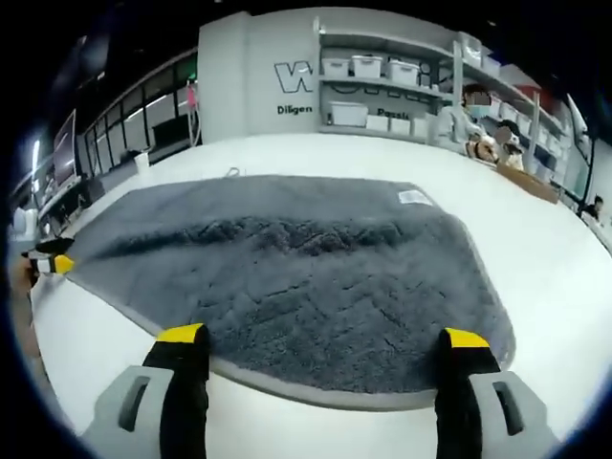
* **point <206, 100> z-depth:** 6ft.
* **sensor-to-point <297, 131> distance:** 8ft.
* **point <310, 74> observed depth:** 6ft.
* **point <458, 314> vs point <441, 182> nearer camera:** Point <458, 314>.
